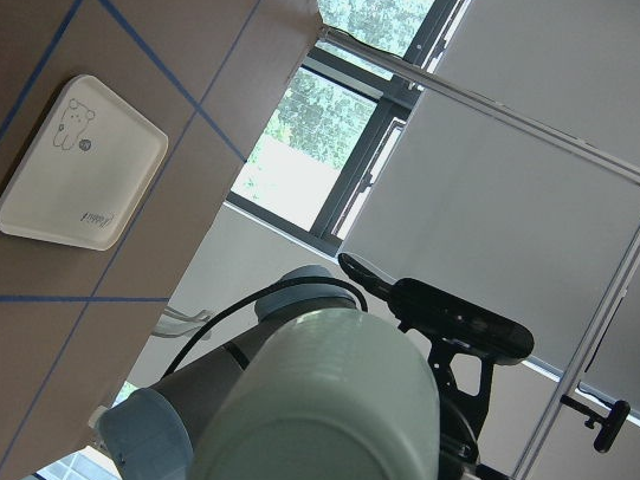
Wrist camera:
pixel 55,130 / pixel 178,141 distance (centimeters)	33
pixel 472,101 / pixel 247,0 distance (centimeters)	61
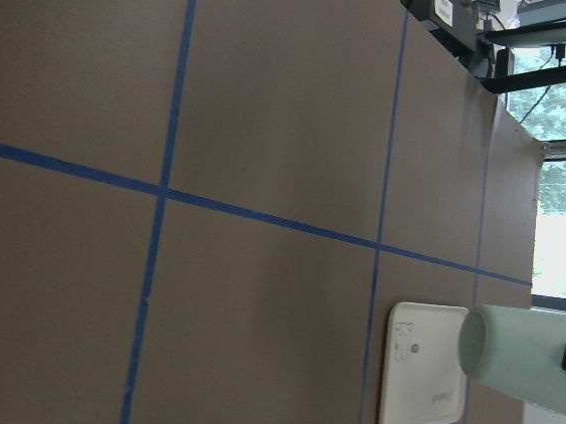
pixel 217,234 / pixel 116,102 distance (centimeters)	17
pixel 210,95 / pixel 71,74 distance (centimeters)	15
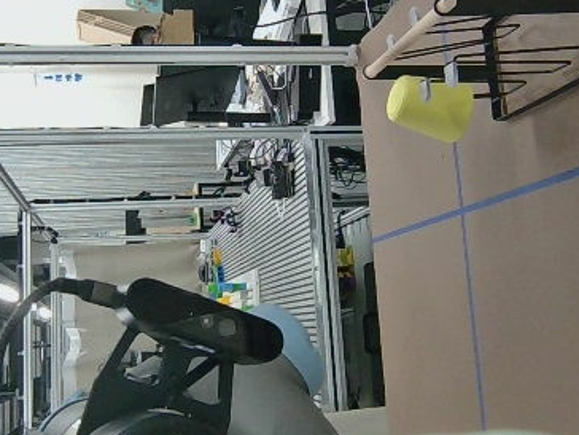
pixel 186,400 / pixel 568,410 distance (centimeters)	55
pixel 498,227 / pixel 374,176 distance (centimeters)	35
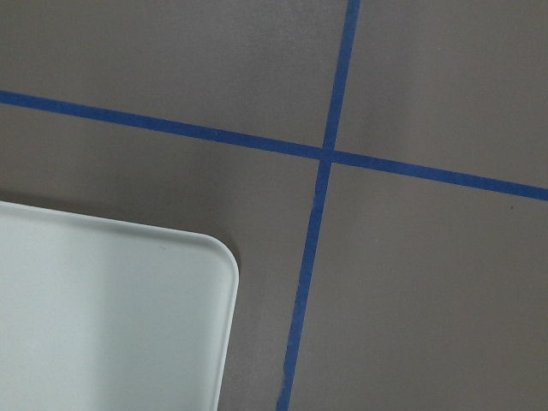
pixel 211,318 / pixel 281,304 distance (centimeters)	6
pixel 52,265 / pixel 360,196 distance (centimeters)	26
